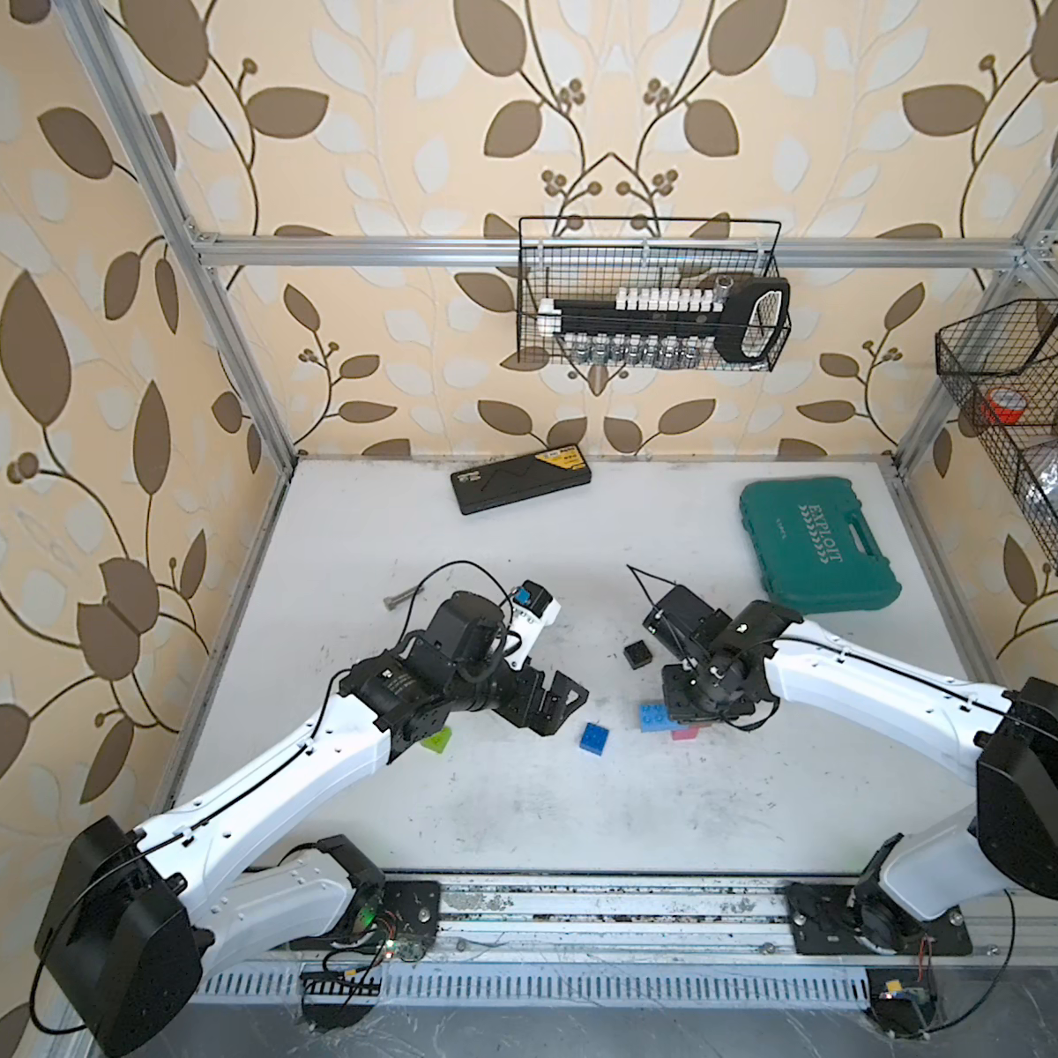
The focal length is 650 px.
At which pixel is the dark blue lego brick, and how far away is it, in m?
(592, 738), 0.878 m
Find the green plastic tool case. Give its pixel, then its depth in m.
(814, 542), 1.040 m
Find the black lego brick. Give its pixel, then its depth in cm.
(637, 656), 95.0 cm
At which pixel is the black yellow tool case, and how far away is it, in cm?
(493, 483), 116.9 cm
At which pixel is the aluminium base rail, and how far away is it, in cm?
(534, 921), 76.6 cm
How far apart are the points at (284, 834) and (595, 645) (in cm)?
56.3
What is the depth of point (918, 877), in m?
0.602
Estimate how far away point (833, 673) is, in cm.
55.0
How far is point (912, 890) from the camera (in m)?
0.615
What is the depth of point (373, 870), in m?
0.677
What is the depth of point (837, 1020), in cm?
69.6
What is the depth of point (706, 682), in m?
0.684
